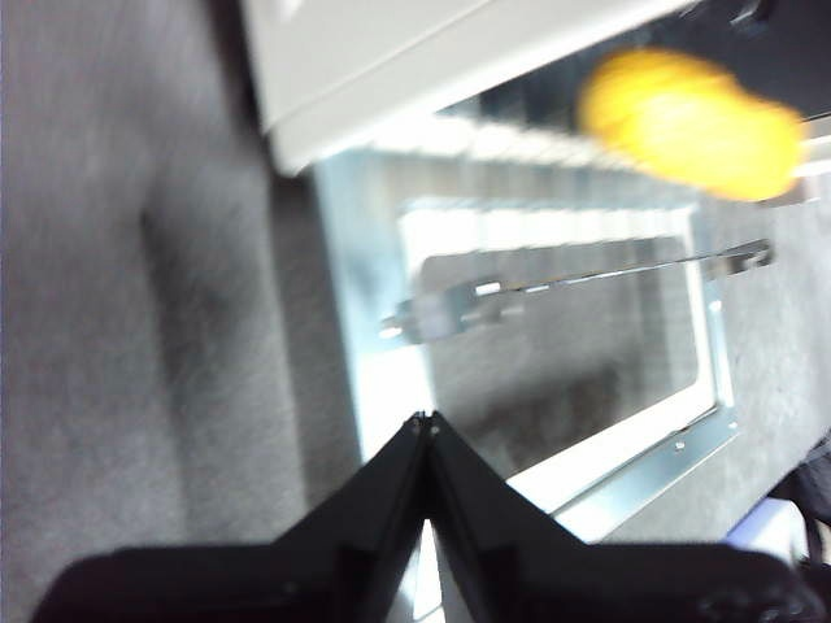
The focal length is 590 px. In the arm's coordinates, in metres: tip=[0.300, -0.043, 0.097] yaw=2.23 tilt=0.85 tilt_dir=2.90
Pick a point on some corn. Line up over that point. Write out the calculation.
Corn: pixel (691, 123)
Where the gripper would land: (242, 431)
Error right in the picture ≈ 0.151 m
Error up in the picture ≈ 0.121 m
Picture right, in the arm's axes = (cos(yaw), sin(yaw)) = (cos(2.23), sin(2.23)) = (-0.612, 0.790)
Picture up, in the arm's axes = (-sin(yaw), cos(yaw)) = (-0.790, -0.612)
Move = error right · picture right + error up · picture up = 0.151 · (-0.612, 0.790) + 0.121 · (-0.790, -0.612) = (-0.188, 0.045) m
Target = tip + move = (0.300, -0.043) + (-0.188, 0.045) = (0.112, 0.002) m
Length of the move = √((-0.188)² + 0.045²) = 0.193 m
Lined up before the move (within 0.02 m)? 0.193 ≥ 0.02, so no
